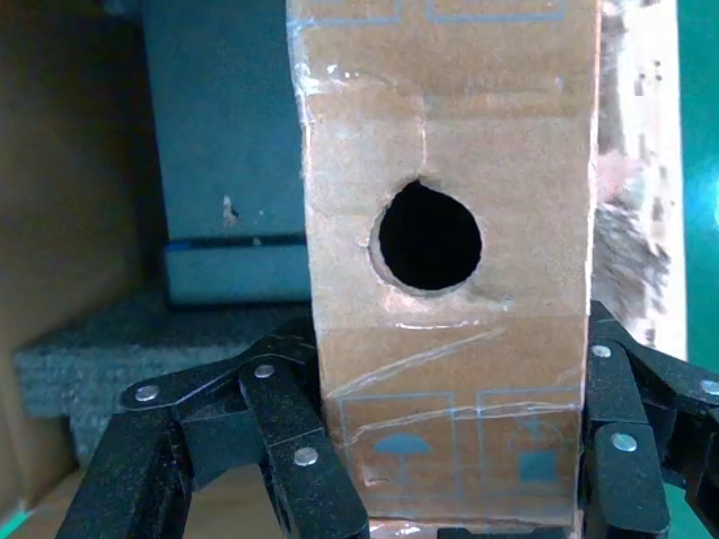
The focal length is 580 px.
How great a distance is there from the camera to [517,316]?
0.318ft

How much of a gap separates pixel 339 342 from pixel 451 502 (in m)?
0.039

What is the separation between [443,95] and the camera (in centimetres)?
8.9

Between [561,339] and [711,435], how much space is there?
3.1 cm

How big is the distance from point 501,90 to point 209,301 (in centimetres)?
32.6

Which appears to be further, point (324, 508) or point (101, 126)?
point (101, 126)

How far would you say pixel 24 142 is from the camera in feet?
1.145

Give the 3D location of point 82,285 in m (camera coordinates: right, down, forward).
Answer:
(-0.173, 0.010, 0.387)

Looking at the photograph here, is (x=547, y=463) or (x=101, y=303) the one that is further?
(x=101, y=303)

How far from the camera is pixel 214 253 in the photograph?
1.252 ft

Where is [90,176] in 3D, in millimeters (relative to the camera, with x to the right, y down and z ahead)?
(-173, -60, 395)

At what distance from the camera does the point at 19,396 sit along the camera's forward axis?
34.2 centimetres

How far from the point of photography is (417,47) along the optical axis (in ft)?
0.288

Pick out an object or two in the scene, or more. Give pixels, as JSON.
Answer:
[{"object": "box", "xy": [451, 210]}]

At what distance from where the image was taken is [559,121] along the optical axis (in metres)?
0.087

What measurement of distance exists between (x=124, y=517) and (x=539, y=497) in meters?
0.071

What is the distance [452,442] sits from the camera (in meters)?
0.105
